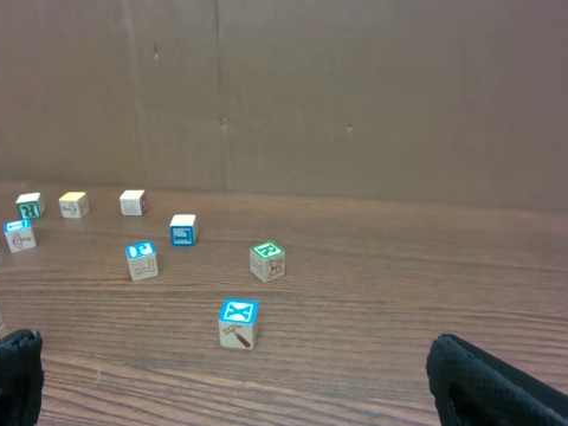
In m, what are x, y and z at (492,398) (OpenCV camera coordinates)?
(0.040, 0.036, 0.078)

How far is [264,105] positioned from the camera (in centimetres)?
58.0

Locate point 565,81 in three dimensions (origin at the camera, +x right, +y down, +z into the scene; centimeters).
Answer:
(35.9, -17.0, 52.8)

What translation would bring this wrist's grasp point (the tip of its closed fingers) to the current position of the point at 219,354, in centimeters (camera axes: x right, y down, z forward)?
(-4.6, 8.8, 23.3)

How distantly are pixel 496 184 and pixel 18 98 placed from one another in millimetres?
796

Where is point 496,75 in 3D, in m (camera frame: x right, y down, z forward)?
(0.278, -0.182, 0.532)

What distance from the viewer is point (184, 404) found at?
0.282 metres

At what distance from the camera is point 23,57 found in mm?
595

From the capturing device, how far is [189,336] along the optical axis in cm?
34.4

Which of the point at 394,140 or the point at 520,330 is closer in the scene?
the point at 520,330

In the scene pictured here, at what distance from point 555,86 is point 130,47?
0.593 m

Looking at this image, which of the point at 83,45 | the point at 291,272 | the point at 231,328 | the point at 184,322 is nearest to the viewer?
the point at 231,328

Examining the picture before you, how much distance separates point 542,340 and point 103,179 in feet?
2.169

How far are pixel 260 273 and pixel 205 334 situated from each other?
9.8 cm

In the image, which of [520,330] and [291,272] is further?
[291,272]

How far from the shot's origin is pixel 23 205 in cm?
52.9

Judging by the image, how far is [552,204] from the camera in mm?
599

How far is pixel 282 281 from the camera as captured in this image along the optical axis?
42.5 centimetres

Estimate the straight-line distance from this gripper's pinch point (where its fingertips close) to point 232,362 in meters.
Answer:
0.246

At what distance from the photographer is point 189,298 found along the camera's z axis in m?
0.393

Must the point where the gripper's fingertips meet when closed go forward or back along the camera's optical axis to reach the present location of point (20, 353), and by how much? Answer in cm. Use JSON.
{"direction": "back", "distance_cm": 1.7}

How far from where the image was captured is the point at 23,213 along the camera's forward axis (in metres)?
0.534

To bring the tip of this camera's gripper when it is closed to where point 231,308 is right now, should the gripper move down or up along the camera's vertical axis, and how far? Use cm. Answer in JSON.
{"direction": "down", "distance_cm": 5.0}

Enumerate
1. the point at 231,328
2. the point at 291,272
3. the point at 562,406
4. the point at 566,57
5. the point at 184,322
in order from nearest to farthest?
1. the point at 562,406
2. the point at 231,328
3. the point at 184,322
4. the point at 291,272
5. the point at 566,57

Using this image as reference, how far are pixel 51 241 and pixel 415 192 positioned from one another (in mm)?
535

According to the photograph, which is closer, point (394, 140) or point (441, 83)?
point (441, 83)

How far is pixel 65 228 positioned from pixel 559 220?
2.282 feet
